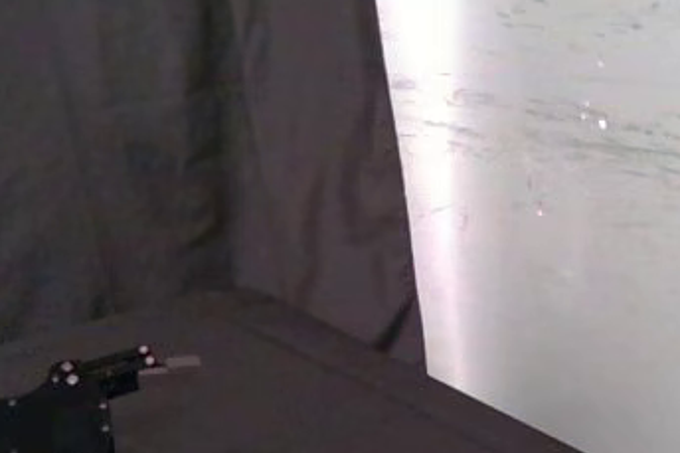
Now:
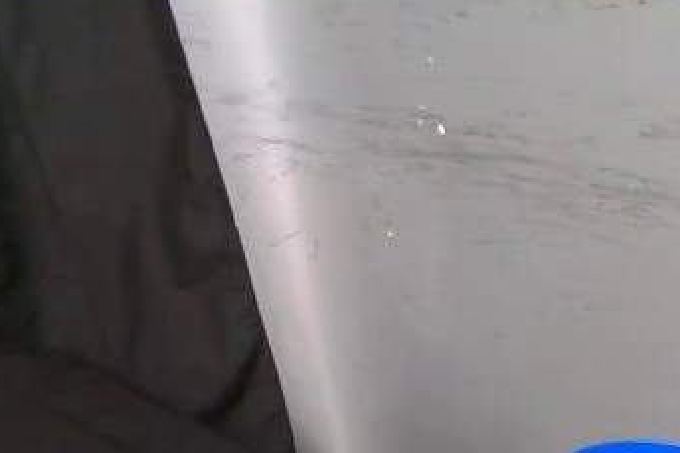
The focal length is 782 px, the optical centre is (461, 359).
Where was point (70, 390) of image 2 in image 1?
[271, 321]
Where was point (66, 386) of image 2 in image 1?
[267, 317]
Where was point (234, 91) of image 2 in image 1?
[405, 78]
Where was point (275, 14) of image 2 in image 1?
[456, 13]
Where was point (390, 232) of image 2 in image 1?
[540, 211]
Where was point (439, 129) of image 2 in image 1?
[601, 124]
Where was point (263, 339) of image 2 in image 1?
[415, 293]
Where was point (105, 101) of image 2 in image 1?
[312, 79]
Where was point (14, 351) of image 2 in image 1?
[214, 286]
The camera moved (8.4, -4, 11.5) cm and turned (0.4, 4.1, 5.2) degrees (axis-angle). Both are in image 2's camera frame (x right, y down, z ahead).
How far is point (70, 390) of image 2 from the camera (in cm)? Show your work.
In image 1: (271, 321)
Lens distortion: small
With the camera's turn undone = (271, 321) rotated by (-0.4, -4.1, -5.2) degrees = (208, 346)
Parallax in x = 208 - 70 = 138 px
Pixels from centre = 208 - 461 = -253 px
Depth = (focal length * move right - pixels from centre * move ahead) / parallax = (782 * 8.4 - (-253) * 11.5) / 138 = (6568.8 - (-2909.5)) / 138 = 9478.3 / 138 = 68.7 cm
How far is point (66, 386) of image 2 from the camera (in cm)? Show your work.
In image 1: (267, 317)
Lens distortion: small
With the camera's turn undone = (267, 317) rotated by (-0.4, -4.1, -5.2) degrees = (204, 342)
Parallax in x = 204 - 66 = 138 px
Pixels from centre = 204 - 461 = -257 px
Depth = (focal length * move right - pixels from centre * move ahead) / parallax = (782 * 8.4 - (-257) * 11.5) / 138 = (6568.8 - (-2955.5)) / 138 = 9524.3 / 138 = 69.0 cm
